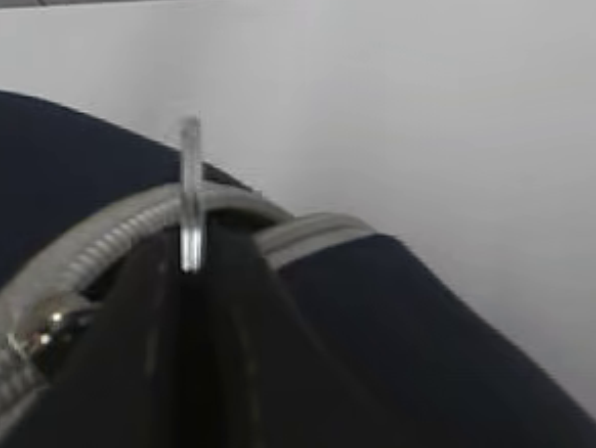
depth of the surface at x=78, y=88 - 46.2 centimeters
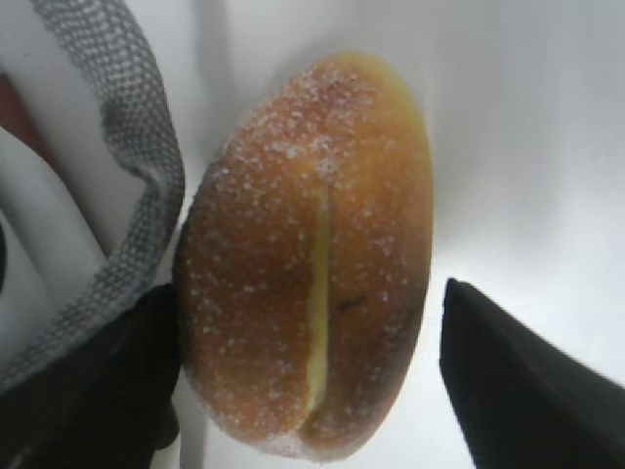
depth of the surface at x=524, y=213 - 14.2 centimeters
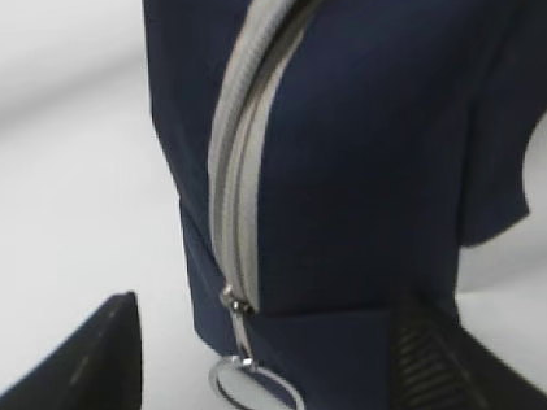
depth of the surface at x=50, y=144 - 44.6 centimeters
